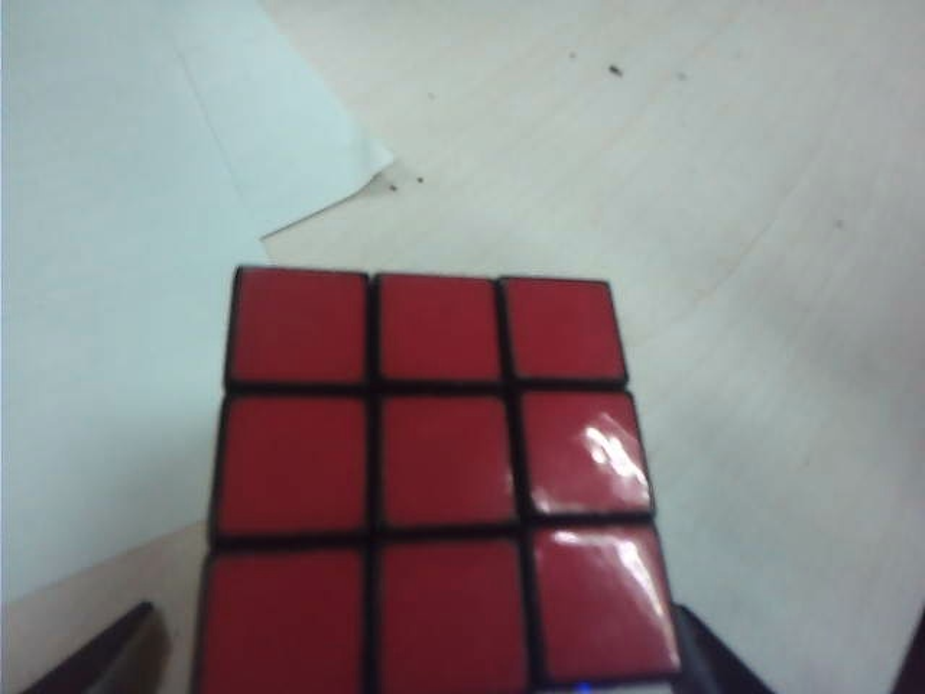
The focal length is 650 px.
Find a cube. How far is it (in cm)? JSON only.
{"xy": [435, 479], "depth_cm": 8.4}
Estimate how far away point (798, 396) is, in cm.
17.1
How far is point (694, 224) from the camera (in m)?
0.19
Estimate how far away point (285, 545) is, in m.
0.08
